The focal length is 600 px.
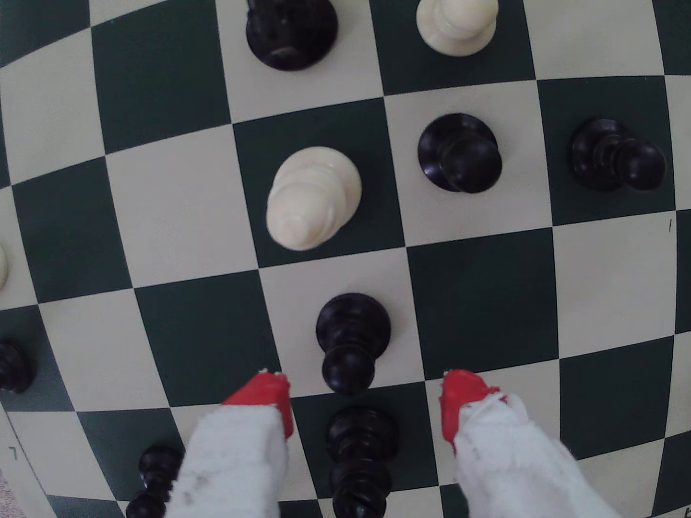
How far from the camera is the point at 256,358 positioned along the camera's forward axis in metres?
0.16

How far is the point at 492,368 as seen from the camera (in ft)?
0.50

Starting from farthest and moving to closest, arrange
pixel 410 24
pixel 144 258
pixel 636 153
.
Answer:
pixel 144 258 → pixel 410 24 → pixel 636 153

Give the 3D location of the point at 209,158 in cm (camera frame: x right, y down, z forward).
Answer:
(-3.4, -2.5, 14.2)

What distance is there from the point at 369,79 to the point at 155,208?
0.06 meters

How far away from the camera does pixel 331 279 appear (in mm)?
149

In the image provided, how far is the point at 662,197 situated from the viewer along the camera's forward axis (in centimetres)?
13.7

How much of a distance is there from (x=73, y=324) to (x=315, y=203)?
0.10 meters

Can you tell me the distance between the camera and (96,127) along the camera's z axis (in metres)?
0.14

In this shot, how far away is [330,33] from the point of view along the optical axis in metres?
0.13

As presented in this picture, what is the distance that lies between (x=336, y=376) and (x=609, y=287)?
7.6 cm

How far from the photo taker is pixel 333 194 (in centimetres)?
11.8

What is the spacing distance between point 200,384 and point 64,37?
0.11m

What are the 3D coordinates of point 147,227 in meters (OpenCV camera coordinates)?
(-0.052, -0.008, 0.148)

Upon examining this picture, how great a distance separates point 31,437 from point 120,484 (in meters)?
0.04

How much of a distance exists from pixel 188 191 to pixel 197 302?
0.098 ft

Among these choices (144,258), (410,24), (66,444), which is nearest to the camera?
(410,24)

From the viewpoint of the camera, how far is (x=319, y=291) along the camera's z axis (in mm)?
150

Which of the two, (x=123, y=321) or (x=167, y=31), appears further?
(x=123, y=321)

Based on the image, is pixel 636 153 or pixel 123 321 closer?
pixel 636 153

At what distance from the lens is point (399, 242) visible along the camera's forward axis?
14.5cm

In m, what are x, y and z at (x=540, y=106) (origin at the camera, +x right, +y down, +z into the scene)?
(0.047, -0.037, 0.133)

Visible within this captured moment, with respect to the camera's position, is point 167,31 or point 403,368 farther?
point 403,368
